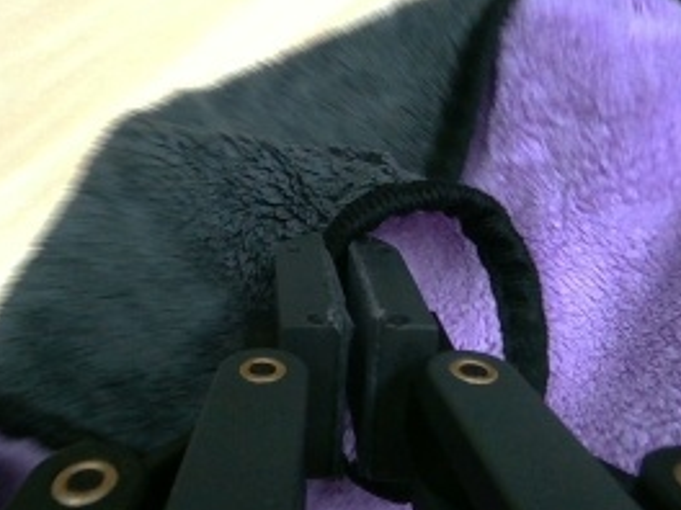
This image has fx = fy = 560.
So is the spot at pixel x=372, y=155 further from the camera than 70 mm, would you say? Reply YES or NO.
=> YES
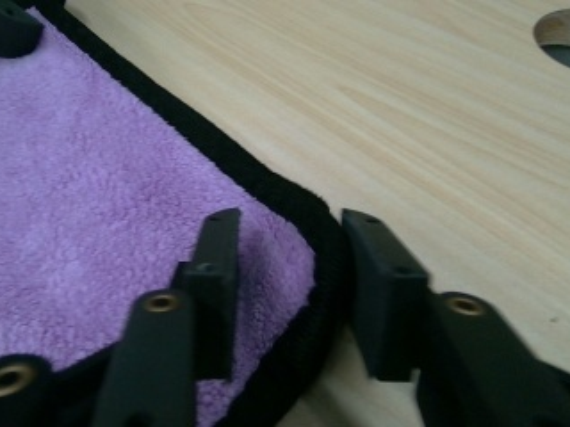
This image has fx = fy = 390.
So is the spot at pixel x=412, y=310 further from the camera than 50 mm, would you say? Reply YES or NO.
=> YES
